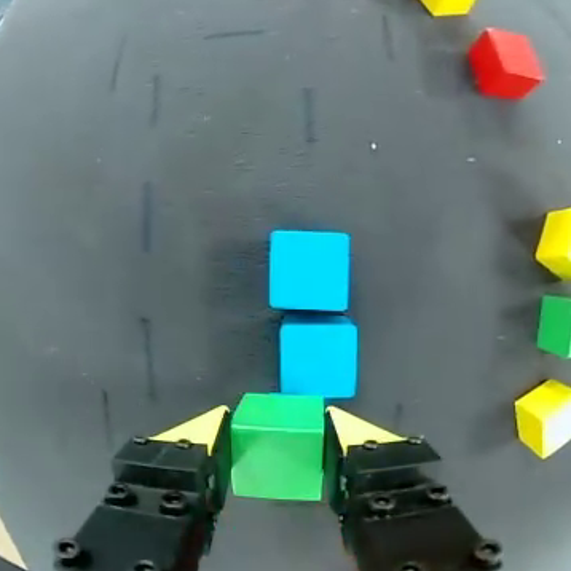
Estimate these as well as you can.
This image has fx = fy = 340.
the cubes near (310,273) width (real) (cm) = 3.1
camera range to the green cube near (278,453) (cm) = 9.9
